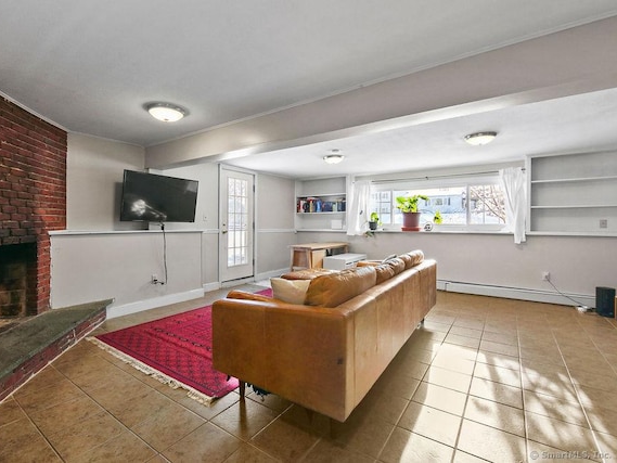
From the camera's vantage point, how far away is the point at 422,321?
3448 millimetres

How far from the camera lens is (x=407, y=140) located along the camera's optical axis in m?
3.71

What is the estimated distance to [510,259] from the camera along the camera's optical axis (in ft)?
15.7

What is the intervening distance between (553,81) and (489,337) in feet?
7.97

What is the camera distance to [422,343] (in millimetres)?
2929

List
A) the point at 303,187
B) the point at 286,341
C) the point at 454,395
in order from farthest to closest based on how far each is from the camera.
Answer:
1. the point at 303,187
2. the point at 454,395
3. the point at 286,341

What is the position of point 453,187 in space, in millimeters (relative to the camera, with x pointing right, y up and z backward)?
(2602, 801, -5378)

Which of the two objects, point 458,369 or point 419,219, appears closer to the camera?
point 458,369

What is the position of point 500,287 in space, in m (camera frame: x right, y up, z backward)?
(3.09, -0.91, -4.85)

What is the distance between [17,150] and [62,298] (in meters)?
1.57

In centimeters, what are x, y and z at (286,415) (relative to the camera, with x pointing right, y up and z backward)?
(-14, -113, -179)

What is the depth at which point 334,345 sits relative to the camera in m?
1.46

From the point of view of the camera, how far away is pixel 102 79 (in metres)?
2.19

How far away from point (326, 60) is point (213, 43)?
2.41ft

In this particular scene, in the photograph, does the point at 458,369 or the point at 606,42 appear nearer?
the point at 606,42

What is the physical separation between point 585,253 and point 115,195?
6.56 metres

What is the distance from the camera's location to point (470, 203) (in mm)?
5262

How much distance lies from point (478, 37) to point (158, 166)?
374 centimetres

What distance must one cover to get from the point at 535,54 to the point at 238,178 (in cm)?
464

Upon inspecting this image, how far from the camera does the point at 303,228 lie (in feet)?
23.1

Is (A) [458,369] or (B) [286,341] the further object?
(A) [458,369]

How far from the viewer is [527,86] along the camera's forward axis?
1.79 meters

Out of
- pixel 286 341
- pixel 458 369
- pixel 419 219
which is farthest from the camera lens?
pixel 419 219
